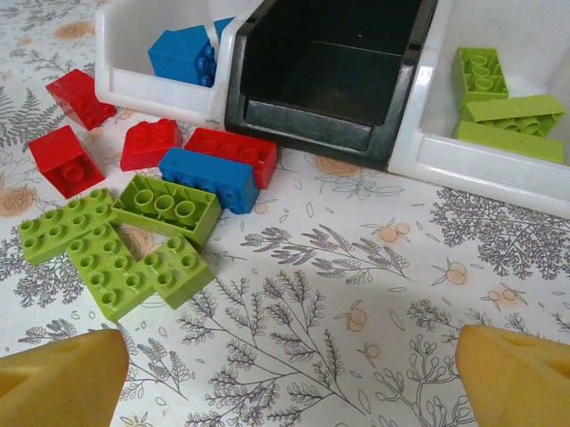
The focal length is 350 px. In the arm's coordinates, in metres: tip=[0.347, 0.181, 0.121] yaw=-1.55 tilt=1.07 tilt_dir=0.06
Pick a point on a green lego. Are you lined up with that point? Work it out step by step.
Green lego: at (46, 235)
Spot straight below the gripper: (304, 402)
Offset right in the picture ≈ -0.171 m
Offset up in the picture ≈ 0.102 m
Picture right, in the arm's axes = (cos(yaw), sin(yaw)) = (cos(-1.55), sin(-1.55)) = (0.021, -1.000)
Picture up, in the arm's axes = (-sin(yaw), cos(yaw)) = (1.000, 0.021)
Move = offset right × picture right + offset up × picture up = -0.171 × (0.021, -1.000) + 0.102 × (1.000, 0.021) = (0.098, 0.173) m
New position = tip + move = (0.347, 0.181) + (0.098, 0.173) = (0.445, 0.354) m
Distance to move = √(0.098² + 0.173²) = 0.199 m
Lined up (within 0.02 m)? 0.199 ≥ 0.02, so no
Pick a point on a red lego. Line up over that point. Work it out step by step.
Red lego: at (72, 91)
Spot straight below the gripper: (304, 402)
Offset right in the picture ≈ -0.183 m
Offset up in the picture ≈ 0.229 m
Picture right, in the arm's axes = (cos(yaw), sin(yaw)) = (cos(-1.55), sin(-1.55)) = (0.021, -1.000)
Picture up, in the arm's axes = (-sin(yaw), cos(yaw)) = (1.000, 0.021)
Move = offset right × picture right + offset up × picture up = -0.183 × (0.021, -1.000) + 0.229 × (1.000, 0.021) = (0.225, 0.188) m
New position = tip + move = (0.347, 0.181) + (0.225, 0.188) = (0.572, 0.369) m
Distance to move = √(0.225² + 0.188²) = 0.293 m
Lined up to begin with (within 0.02 m)? 0.293 ≥ 0.02, so no
